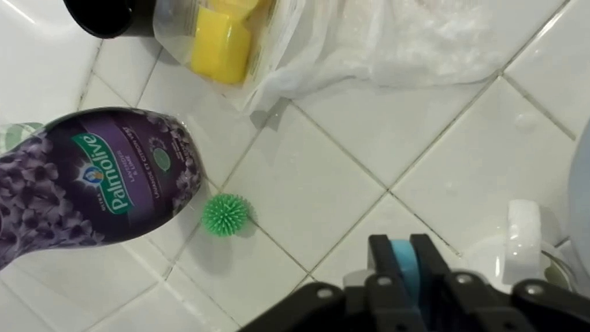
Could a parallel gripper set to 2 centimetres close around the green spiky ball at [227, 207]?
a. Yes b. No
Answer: b. No
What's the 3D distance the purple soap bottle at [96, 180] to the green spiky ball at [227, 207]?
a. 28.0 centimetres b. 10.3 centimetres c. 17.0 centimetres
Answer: b. 10.3 centimetres
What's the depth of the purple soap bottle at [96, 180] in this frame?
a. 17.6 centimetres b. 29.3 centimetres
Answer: b. 29.3 centimetres
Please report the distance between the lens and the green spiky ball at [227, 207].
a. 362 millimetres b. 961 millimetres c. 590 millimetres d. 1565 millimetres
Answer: a. 362 millimetres
